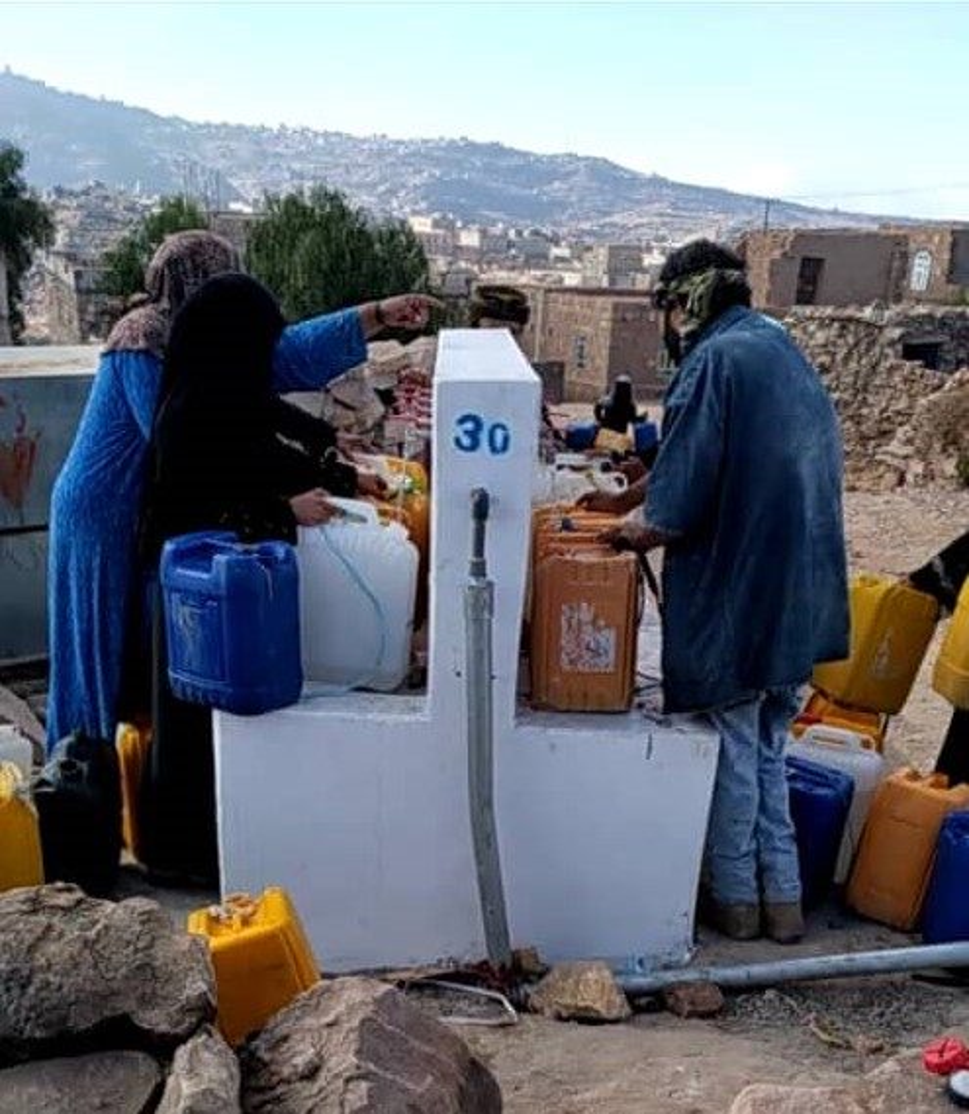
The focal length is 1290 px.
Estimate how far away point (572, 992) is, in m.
3.438
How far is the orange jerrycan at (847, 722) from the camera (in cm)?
480.9
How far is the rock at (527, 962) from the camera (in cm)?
365.2
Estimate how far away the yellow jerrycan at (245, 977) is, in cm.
283.2
